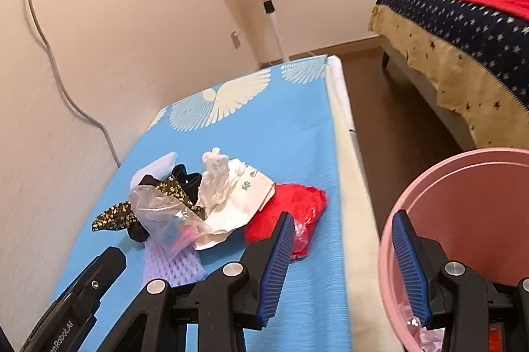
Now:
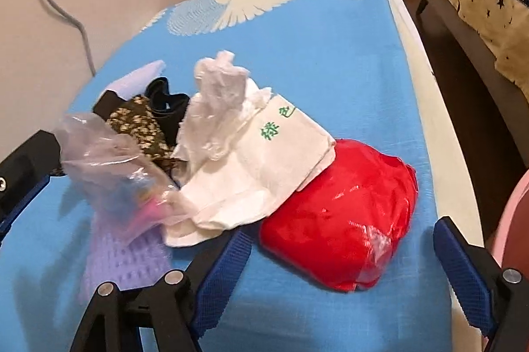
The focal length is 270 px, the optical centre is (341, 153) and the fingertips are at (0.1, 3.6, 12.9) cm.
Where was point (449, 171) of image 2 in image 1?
[353, 190]
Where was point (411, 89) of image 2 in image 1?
[333, 145]
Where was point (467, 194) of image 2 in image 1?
[364, 201]
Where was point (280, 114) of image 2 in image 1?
[250, 175]
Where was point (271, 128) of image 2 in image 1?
[246, 184]
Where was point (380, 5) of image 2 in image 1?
[319, 86]
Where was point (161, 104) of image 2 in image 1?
[182, 180]
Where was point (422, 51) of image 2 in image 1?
[346, 115]
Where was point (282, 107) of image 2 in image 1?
[251, 172]
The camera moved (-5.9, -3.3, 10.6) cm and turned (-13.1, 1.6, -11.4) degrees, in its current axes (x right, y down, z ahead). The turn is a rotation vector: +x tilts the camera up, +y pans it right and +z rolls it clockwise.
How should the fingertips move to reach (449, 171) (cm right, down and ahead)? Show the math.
Same point in image 1: (353, 190)
Lens distortion: small
With the camera's turn undone = (353, 190) rotated by (13.1, -1.6, 11.4) degrees = (344, 129)
Shift in x = 344 - 449 = -105 px
Pixels from centre = 344 - 341 = 3 px
Depth = (focal length * move right - pixels from centre * move ahead) / shift = (270 * (-5.9) - 3 * 10.6) / (-105) = (-1593 - 31.8) / (-105) = -1624.8 / (-105) = 15.5 cm
Right of the camera ~ 6.6 cm
Down from the camera ~ 1.1 cm
Offset = (right, down, depth) - fingertips = (6.6, 1.1, 15.5) - (0.1, 3.6, 12.9) = (6.5, -2.5, 2.6) cm
Between the fingers? no
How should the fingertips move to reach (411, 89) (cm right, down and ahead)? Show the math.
Same point in image 1: (333, 145)
Lens distortion: small
With the camera's turn undone = (333, 145) rotated by (13.1, -1.6, 11.4) degrees = (333, 80)
Shift in x = 333 - 411 = -78 px
Pixels from centre = 333 - 341 = -8 px
Depth = (focal length * move right - pixels from centre * move ahead) / shift = (270 * (-5.9) - (-8) * 10.6) / (-78) = (-1593 - (-84.8)) / (-78) = -1508.2 / (-78) = 19.3 cm
Right of the camera ~ 5.3 cm
Down from the camera ~ -4.8 cm
Offset = (right, down, depth) - fingertips = (5.3, -4.8, 19.3) - (0.1, 3.6, 12.9) = (5.2, -8.4, 6.4) cm
Between the fingers? no
